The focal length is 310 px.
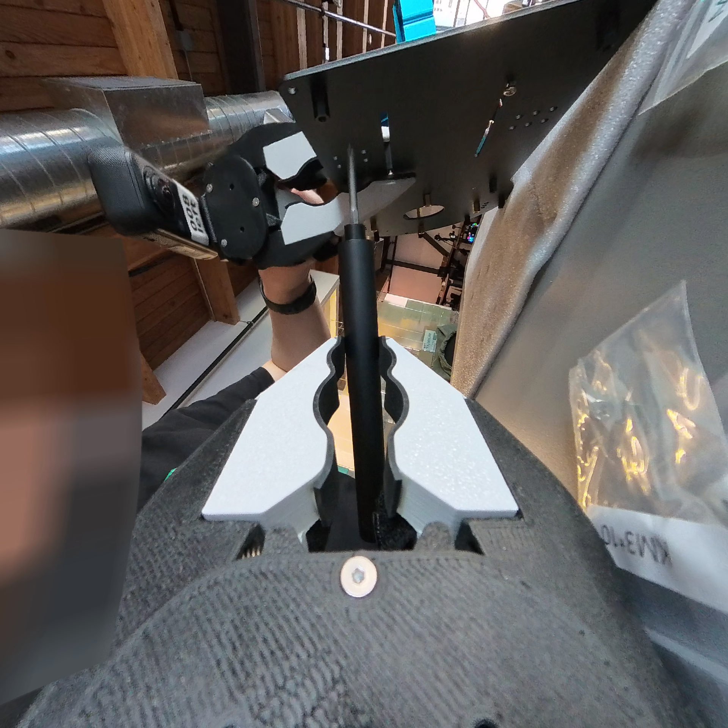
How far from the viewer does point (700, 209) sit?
0.211 feet

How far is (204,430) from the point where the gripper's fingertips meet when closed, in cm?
32.5

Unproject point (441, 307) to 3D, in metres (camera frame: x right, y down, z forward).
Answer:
(1.050, -0.763, 4.136)

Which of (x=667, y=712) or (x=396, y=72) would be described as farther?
(x=396, y=72)

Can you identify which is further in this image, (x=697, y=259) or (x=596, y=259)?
(x=596, y=259)

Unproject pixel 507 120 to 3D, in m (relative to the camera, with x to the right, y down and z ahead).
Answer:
(0.074, -0.125, 0.157)

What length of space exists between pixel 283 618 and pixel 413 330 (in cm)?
380.4

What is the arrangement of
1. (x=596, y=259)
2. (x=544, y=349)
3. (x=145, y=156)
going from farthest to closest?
(x=145, y=156)
(x=544, y=349)
(x=596, y=259)

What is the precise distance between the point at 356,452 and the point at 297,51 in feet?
15.692

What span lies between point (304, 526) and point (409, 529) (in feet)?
0.252

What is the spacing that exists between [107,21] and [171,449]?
304.9 centimetres

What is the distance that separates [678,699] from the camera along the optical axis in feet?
0.136

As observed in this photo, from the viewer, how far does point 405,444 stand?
0.079 meters

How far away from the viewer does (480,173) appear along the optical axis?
22.2 centimetres

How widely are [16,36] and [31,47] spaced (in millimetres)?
62

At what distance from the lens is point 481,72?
0.398ft

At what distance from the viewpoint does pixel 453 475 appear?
71mm

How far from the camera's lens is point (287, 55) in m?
3.387

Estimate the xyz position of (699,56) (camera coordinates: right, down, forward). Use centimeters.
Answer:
(7.7, -7.0, 7.0)

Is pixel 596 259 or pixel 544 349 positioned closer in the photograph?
pixel 596 259

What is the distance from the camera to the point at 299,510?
69 mm

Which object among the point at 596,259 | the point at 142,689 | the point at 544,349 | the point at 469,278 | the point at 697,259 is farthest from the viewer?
the point at 469,278

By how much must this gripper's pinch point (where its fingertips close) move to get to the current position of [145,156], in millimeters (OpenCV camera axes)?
(-1163, -1091, 1475)

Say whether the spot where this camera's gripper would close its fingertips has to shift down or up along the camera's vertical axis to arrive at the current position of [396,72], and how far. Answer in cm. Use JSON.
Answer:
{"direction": "up", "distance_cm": 9.6}

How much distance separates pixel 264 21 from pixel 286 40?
24.4 cm

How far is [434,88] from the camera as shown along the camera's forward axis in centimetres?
12.6

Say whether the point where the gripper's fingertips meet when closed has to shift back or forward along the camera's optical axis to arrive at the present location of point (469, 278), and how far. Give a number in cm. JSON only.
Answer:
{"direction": "forward", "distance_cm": 25.4}
